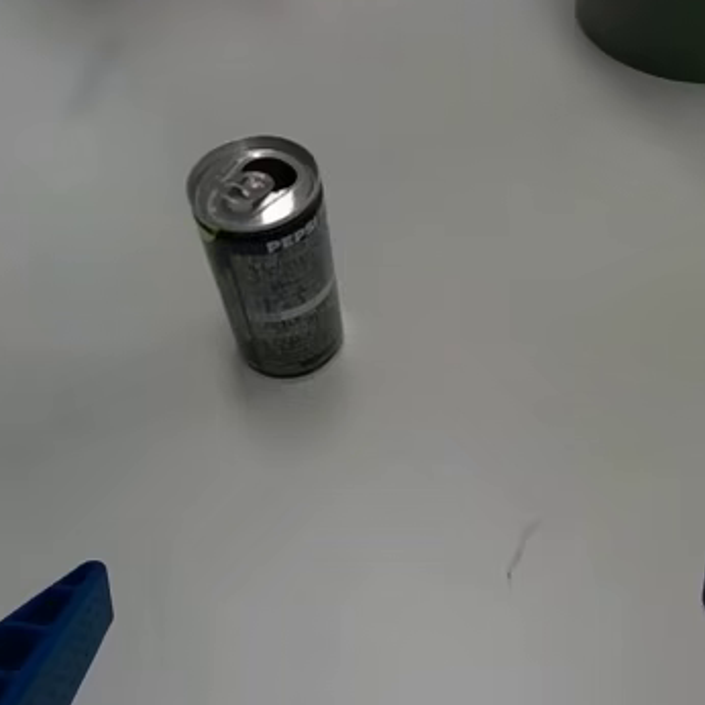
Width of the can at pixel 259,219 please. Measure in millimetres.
I'd put it at 48 mm.
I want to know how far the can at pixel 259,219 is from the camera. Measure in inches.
It's 11.8 in away.
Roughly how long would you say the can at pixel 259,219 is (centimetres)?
Looks like 10.8 cm.
